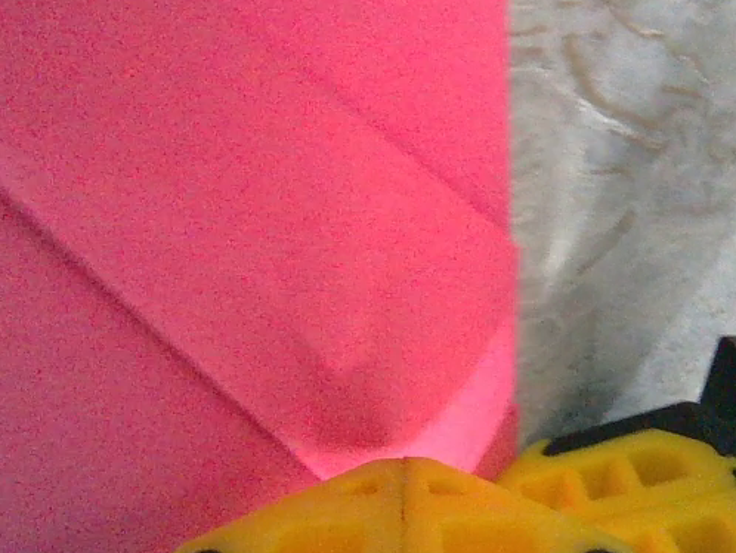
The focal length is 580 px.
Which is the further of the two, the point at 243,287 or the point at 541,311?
the point at 541,311

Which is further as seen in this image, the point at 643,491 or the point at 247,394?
the point at 643,491

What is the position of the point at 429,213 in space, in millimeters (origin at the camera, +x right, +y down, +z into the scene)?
(10, -10, 92)

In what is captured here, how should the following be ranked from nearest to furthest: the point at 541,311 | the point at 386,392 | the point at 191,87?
the point at 191,87
the point at 386,392
the point at 541,311

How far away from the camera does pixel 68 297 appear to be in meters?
0.063

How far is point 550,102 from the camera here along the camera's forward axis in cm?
10.4

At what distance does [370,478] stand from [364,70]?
57mm

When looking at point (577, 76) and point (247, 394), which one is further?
point (577, 76)

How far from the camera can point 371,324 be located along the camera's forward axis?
0.090 meters

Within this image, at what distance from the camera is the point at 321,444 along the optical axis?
0.302ft

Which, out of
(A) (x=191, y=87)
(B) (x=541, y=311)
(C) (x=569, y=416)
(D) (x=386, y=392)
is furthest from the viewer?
(C) (x=569, y=416)

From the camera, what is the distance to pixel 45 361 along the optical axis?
64 millimetres

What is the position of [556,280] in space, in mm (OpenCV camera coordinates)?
(41, 1, 123)

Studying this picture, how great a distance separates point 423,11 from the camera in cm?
8.1

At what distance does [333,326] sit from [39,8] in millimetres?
52

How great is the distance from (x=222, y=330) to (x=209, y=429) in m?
0.014

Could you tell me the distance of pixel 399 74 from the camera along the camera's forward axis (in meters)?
0.082

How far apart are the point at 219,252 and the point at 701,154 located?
0.137 metres

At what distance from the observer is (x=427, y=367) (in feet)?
0.332

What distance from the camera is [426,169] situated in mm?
90

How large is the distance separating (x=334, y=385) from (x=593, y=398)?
0.092 meters

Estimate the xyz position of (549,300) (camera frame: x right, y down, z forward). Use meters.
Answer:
(0.039, 0.005, 0.124)
